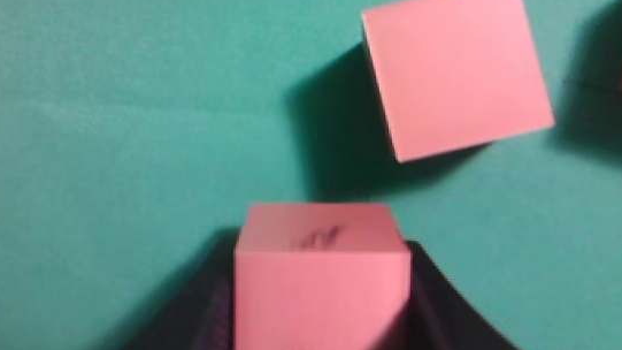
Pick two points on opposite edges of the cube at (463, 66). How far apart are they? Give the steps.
True size ≈ 3.1 cm
Edge pixels: (378, 88), (535, 48)
Size in pixels = √((535 - 378)² + (88 - 48)²) = 162 px
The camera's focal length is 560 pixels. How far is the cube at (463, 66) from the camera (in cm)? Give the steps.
Distance = focal length · true size / size in pixels = 560 · 3.1 / 162 = 10.7 cm
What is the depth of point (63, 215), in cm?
14.8
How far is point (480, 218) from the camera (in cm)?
13.9
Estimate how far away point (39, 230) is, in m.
0.149
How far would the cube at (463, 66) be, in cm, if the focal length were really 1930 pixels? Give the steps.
Distance = focal length · true size / size in pixels = 1930 · 3.1 / 162 = 36.9 cm
